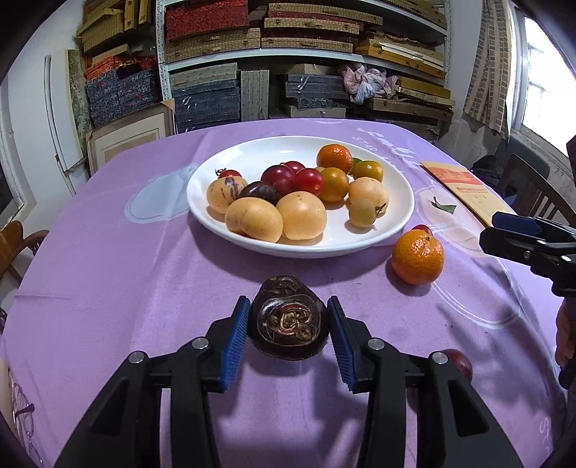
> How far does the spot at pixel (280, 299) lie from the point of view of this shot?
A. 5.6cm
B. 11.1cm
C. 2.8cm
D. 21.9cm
B
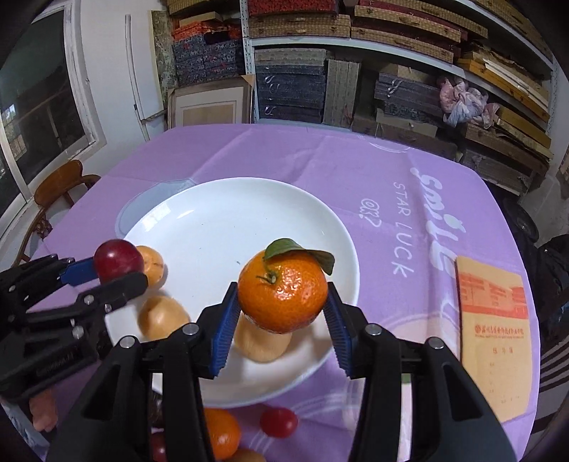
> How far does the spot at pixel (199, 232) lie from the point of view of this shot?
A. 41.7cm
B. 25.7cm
B
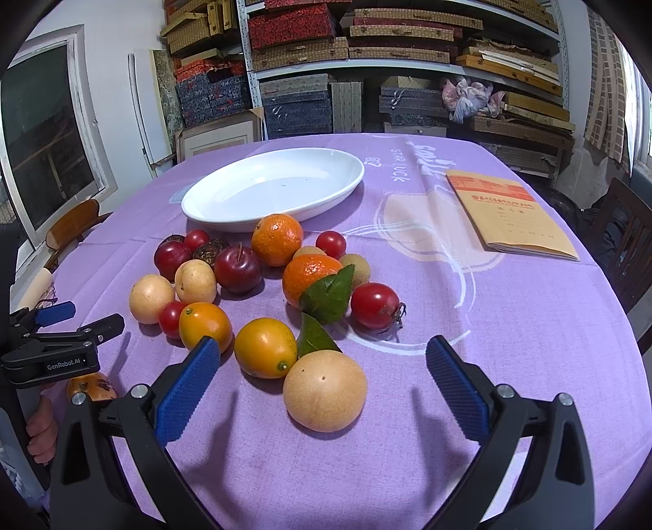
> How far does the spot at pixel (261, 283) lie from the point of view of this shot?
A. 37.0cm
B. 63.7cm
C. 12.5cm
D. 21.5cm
D
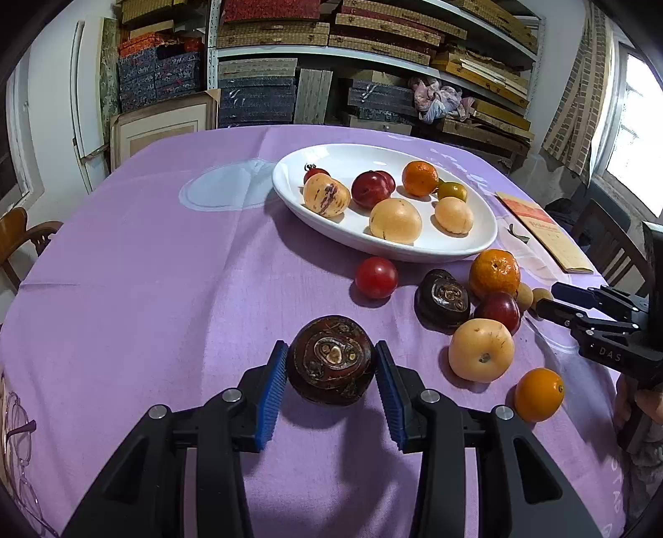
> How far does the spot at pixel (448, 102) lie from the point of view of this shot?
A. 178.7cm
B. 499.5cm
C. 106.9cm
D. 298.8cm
C
